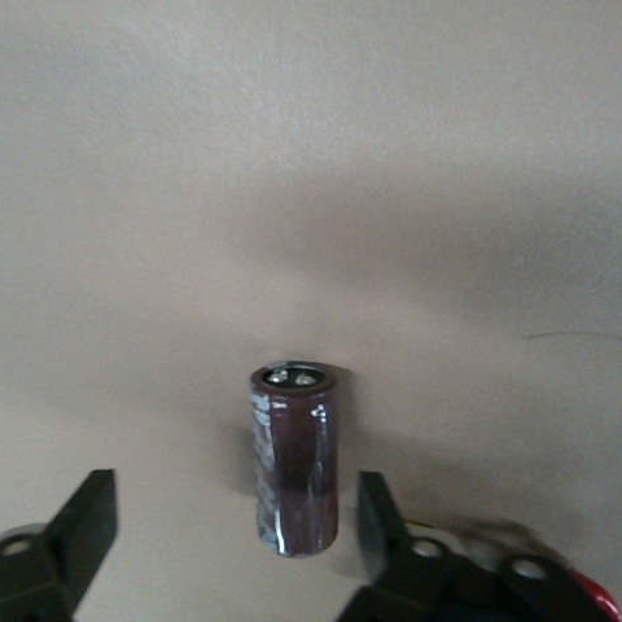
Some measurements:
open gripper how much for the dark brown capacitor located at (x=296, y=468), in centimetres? 2.7
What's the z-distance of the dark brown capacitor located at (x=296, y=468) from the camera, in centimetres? 16.0
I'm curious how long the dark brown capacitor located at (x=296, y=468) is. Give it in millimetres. 65
